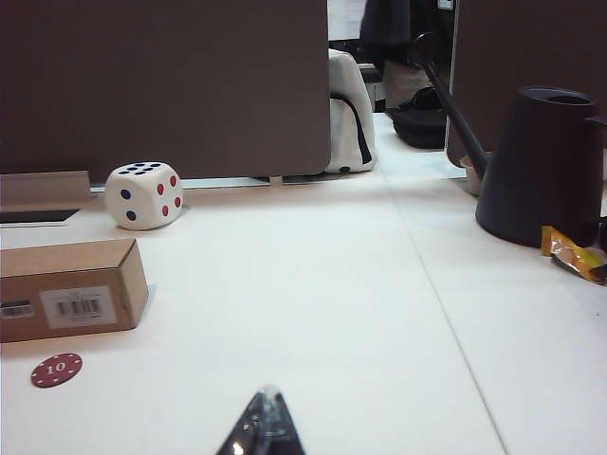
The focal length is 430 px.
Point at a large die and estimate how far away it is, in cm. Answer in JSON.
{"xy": [143, 194], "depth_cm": 60.2}
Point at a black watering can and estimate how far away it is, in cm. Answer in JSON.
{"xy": [541, 166], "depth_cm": 49.5}
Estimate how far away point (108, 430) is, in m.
0.303
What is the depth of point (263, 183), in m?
0.803
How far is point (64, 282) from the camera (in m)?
0.386
